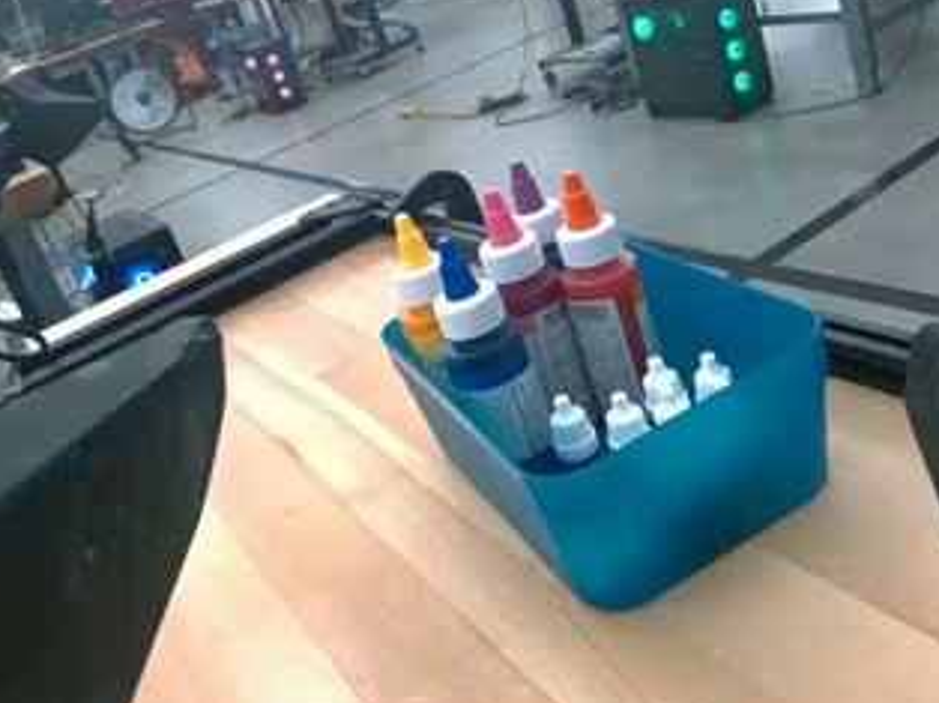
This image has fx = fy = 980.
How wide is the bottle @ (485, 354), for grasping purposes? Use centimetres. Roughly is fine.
Close to 3 cm.
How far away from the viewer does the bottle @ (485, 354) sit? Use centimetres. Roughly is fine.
It's roughly 38 cm from the lens.
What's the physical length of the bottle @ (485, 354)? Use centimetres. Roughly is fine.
Probably 8 cm.
